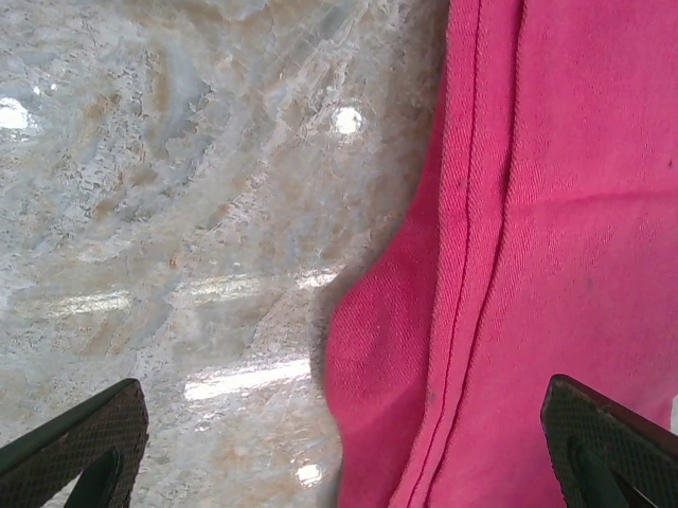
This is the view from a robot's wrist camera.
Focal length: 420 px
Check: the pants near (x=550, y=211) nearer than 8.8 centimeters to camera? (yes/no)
No

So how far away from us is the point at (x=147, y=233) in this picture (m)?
0.151 meters

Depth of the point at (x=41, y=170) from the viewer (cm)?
13.4 centimeters

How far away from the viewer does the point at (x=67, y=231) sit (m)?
0.142 meters

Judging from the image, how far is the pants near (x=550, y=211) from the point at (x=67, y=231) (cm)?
17.5 centimeters

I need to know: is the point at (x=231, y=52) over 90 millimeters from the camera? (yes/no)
Yes

